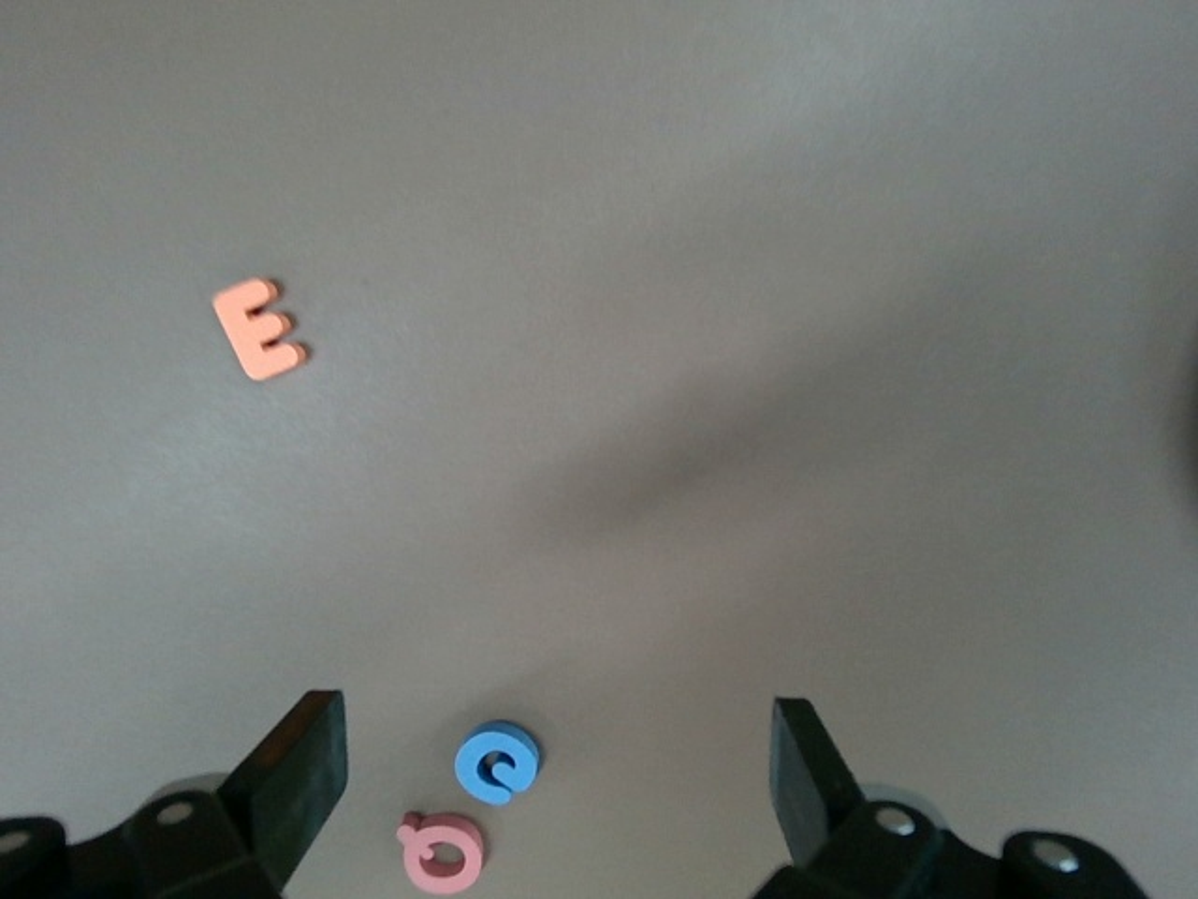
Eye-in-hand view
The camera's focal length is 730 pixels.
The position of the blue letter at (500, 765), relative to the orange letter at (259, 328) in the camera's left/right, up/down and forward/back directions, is 8 cm right, 17 cm down and 4 cm forward.
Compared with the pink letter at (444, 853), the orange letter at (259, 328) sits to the left in the photo.
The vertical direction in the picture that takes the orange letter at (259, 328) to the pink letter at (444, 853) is down.
